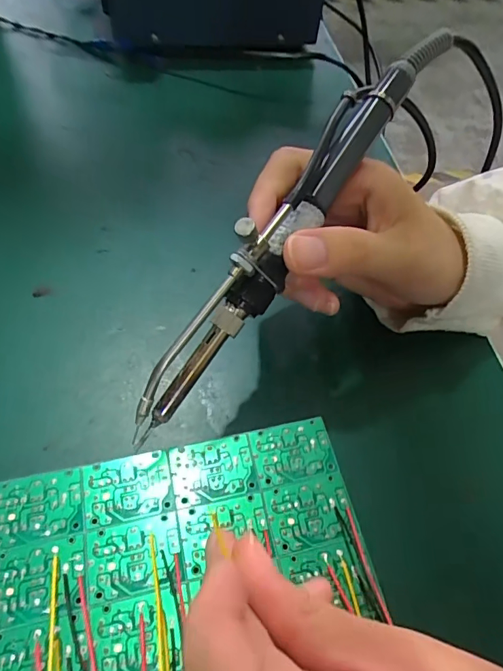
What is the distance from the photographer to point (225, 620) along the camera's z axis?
9.9 cm

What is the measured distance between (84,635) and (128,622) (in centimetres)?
1.5

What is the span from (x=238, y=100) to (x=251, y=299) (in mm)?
249

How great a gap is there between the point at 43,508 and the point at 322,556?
0.109 m

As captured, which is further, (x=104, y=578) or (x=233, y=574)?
(x=104, y=578)

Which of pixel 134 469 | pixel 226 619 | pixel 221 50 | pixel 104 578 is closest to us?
pixel 226 619

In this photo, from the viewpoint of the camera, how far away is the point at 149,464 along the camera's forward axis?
190 mm

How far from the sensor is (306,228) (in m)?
0.176

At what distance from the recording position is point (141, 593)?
6.49 inches

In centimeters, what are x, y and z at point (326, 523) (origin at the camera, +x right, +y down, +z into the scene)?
(3.0, 7.5, 18.3)

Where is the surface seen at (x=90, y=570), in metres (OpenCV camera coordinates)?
(-0.059, 0.086, 0.167)

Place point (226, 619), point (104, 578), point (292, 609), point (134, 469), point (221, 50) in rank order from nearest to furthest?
point (226, 619) → point (292, 609) → point (104, 578) → point (134, 469) → point (221, 50)

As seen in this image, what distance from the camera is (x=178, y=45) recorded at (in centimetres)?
36.4

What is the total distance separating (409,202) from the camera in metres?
0.202

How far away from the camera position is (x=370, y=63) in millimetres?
449

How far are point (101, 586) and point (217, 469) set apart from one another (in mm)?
59

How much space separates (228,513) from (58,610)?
6.7 cm

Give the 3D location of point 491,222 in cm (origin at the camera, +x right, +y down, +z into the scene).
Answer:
(12.8, -6.0, 24.3)

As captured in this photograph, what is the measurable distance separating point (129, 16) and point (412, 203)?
0.990ft

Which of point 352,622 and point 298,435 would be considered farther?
point 298,435

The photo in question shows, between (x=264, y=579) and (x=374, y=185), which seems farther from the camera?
(x=374, y=185)

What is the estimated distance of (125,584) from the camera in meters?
0.166

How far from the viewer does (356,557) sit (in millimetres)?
177
